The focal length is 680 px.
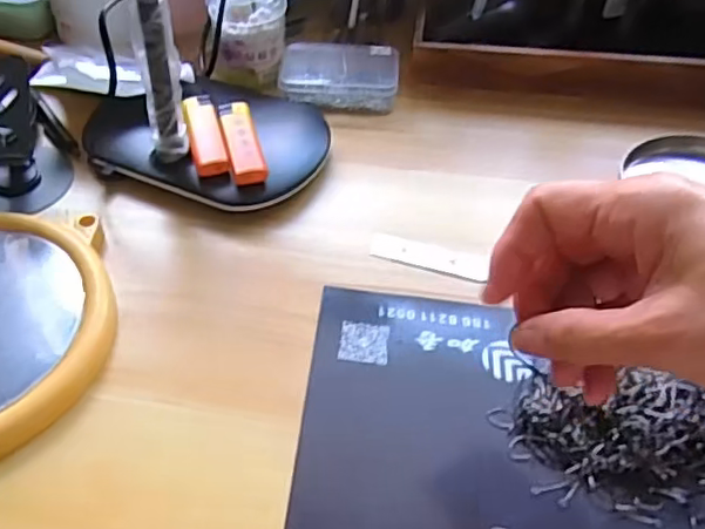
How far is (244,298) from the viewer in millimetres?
423

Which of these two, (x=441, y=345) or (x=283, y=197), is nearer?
(x=441, y=345)

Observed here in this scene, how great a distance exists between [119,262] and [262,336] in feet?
0.376

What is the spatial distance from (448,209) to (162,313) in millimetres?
203

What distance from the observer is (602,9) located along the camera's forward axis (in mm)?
615

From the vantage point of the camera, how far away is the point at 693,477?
0.354 m

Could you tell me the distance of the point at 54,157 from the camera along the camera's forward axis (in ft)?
1.657

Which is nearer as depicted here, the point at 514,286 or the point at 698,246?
the point at 698,246

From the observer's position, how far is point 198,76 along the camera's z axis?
535mm

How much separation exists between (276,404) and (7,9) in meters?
0.485

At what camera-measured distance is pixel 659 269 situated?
26.3 cm

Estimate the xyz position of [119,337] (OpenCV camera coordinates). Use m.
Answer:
(-0.139, 0.044, 0.392)

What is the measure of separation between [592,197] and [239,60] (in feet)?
1.184

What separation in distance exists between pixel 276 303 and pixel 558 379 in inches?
7.00

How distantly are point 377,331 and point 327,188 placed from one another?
13.4 centimetres

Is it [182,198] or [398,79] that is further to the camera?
[398,79]

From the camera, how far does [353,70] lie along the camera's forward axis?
1.861ft

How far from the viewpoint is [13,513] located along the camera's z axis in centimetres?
31.1

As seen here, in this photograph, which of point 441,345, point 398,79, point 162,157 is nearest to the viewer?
point 441,345

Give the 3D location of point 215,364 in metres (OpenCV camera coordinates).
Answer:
(-0.080, 0.058, 0.388)

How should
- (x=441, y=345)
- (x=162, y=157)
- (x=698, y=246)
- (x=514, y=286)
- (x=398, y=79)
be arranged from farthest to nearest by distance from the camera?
(x=398, y=79) > (x=162, y=157) > (x=441, y=345) > (x=514, y=286) > (x=698, y=246)

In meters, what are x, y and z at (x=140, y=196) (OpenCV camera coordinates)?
(-0.155, -0.050, 0.482)

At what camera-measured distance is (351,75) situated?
564 mm
